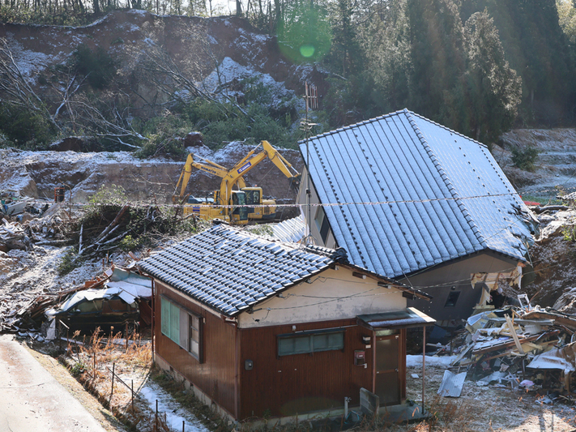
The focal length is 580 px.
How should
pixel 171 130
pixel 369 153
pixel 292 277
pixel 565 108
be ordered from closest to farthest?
pixel 292 277
pixel 369 153
pixel 171 130
pixel 565 108

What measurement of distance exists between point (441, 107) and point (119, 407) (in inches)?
1251

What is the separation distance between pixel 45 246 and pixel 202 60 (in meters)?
35.4

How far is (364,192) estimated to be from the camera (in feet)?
61.9

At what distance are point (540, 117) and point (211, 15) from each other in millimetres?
34995

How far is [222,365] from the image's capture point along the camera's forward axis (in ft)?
35.8

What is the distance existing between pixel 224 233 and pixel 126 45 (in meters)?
42.5

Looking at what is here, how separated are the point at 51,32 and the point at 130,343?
4214 cm

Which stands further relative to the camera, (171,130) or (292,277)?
(171,130)

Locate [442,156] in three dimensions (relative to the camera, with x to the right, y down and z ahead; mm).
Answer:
(5489, -2098, 20435)

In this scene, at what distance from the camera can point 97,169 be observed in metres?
35.5

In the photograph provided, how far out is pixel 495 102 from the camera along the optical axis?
125 feet

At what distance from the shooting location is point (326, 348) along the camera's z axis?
1086 centimetres

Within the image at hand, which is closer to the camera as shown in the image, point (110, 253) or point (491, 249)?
point (491, 249)

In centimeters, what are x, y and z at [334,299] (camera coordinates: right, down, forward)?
(88, 156, 1092)

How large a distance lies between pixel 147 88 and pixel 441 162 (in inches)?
1465

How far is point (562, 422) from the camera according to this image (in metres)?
10.9

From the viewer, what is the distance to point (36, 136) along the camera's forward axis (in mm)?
40881

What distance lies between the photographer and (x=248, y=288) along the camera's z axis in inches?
422

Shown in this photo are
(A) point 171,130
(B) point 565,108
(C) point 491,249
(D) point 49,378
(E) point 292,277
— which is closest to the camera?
(E) point 292,277

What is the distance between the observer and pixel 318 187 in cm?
1885

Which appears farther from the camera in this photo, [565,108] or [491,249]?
[565,108]

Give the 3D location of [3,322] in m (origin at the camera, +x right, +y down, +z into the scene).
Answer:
(-8.33, 3.11, 17.75)
